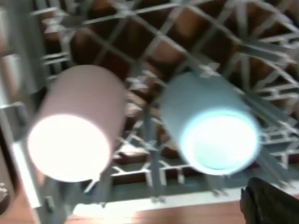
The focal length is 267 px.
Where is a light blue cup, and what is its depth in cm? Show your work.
Pixel: (215, 134)
Edges: (174, 143), (244, 102)
Apparent size = √((244 − 174)² + (143 − 102)²) = 81 px
Real size ≈ 6.0 cm
Depth = focal length × real size ÷ apparent size = 267 × 6.0 ÷ 81 = 19.8 cm
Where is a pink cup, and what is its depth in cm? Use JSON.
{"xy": [74, 122], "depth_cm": 17.5}
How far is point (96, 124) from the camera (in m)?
0.178
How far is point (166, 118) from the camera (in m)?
0.241
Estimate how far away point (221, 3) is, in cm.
25.1
